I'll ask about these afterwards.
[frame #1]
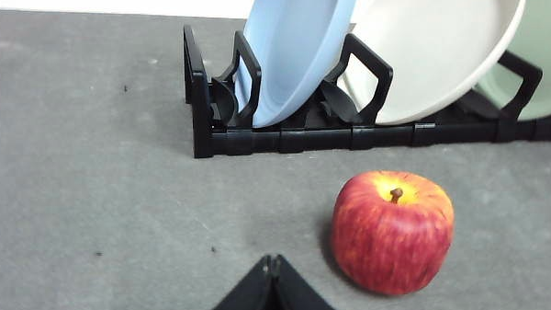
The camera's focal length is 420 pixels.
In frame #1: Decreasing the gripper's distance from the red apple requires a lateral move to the right.
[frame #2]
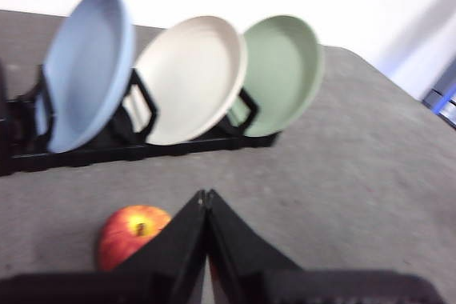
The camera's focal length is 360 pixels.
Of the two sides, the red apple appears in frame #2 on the left.
